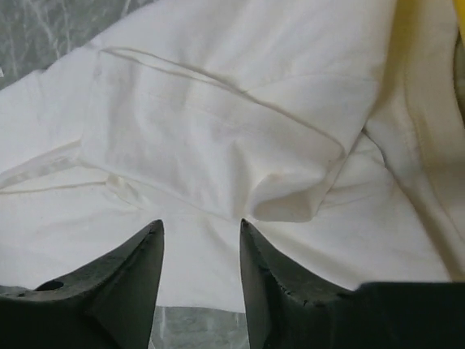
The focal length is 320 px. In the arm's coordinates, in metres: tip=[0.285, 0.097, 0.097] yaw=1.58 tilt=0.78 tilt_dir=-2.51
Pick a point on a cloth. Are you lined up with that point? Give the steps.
Cloth: pixel (211, 111)
Going straight down, the gripper lands at: (263, 190)
Gap right in the image ≈ -0.044 m
Gap up in the image ≈ 0.051 m
Image right, in the arm's axes = (cos(yaw), sin(yaw)) = (cos(1.58), sin(1.58)) = (-0.009, 1.000)
Image up, in the arm's axes = (-sin(yaw), cos(yaw)) = (-1.000, -0.009)
Move = gap right × image right + gap up × image up = -0.044 × (-0.009, 1.000) + 0.051 × (-1.000, -0.009) = (-0.051, -0.044) m
Goal = tip + move = (0.285, 0.097) + (-0.051, -0.044) = (0.234, 0.053) m
Distance to move = √((-0.051)² + (-0.044)²) = 0.067 m
Lined up (within 0.02 m)? 0.067 ≥ 0.02, so no
